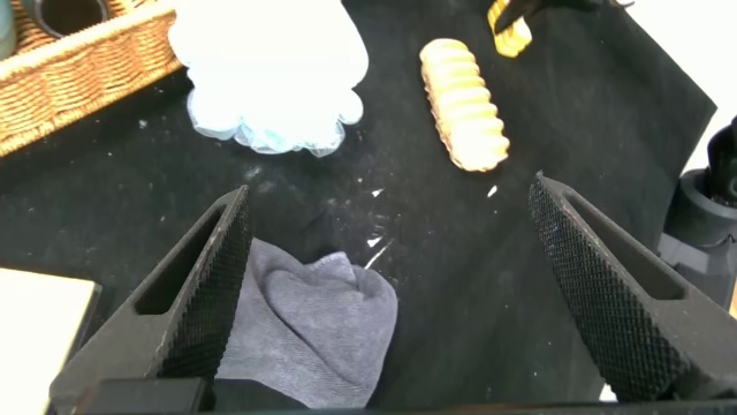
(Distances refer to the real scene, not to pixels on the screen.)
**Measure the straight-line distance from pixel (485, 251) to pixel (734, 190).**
34 centimeters

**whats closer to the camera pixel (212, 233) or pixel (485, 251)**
pixel (212, 233)

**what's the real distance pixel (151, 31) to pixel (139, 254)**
15 centimeters

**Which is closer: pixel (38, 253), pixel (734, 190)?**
pixel (38, 253)

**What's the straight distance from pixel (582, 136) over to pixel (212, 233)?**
49 centimeters

